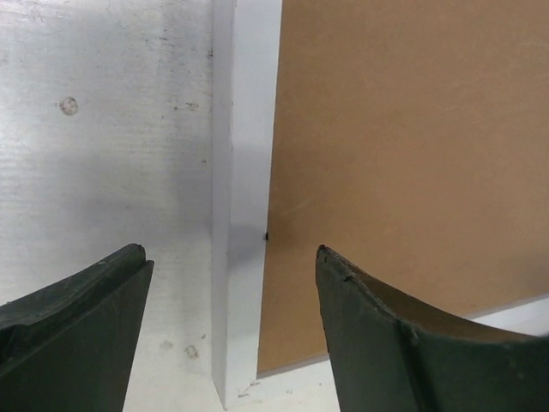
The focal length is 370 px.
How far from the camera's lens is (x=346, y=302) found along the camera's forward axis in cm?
10.6

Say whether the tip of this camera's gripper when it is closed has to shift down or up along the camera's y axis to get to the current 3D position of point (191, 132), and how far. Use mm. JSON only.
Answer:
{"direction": "up", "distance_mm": 50}

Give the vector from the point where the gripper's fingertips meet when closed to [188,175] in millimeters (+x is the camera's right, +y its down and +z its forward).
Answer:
(-21, -33, 17)

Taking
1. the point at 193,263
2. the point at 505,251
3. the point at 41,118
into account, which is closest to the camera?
the point at 41,118

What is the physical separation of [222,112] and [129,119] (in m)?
0.038

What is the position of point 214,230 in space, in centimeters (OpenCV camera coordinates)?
(-3.0, 1.2, 17.9)

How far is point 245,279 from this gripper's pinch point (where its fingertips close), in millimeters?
27

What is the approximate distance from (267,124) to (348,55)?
0.143 feet

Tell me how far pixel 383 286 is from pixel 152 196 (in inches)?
4.17

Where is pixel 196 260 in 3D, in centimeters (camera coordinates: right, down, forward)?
(-4.0, 2.7, 18.4)

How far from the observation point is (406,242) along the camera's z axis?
0.212m

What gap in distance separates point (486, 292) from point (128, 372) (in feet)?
0.796

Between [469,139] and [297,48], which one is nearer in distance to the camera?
[297,48]

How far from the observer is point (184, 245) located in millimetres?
178

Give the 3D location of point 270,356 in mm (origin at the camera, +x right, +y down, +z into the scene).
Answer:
(-2, 83, 203)

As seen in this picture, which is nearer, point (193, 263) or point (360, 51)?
point (360, 51)

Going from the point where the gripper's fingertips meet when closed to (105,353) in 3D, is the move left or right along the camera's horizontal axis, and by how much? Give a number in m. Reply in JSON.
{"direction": "left", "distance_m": 0.030}

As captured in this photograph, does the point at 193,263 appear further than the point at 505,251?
No

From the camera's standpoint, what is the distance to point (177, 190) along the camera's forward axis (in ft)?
0.545

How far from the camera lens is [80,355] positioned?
0.086 m

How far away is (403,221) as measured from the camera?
20.4 cm

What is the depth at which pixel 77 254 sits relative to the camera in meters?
0.158

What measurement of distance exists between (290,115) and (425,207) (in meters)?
0.100

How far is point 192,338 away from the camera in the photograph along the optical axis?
0.203 m

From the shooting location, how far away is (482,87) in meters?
0.188

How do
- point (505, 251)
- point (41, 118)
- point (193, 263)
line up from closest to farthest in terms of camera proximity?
1. point (41, 118)
2. point (193, 263)
3. point (505, 251)

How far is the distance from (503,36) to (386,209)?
0.095 meters
